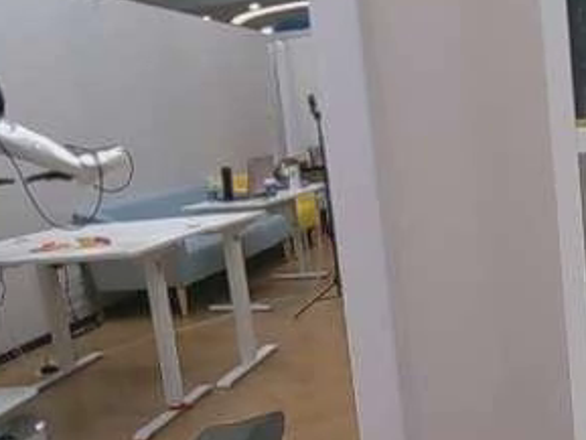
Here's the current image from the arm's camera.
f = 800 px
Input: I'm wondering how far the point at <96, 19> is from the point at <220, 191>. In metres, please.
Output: roughly 1.33 meters
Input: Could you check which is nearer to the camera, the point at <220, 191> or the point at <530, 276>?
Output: the point at <530, 276>
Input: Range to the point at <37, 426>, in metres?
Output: roughly 2.90 meters
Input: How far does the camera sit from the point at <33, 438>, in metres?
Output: roughly 2.88 meters
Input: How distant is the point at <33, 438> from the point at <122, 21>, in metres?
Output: roughly 3.40 meters
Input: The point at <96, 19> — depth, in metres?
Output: roughly 5.35 meters
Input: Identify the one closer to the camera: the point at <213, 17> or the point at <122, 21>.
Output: the point at <122, 21>
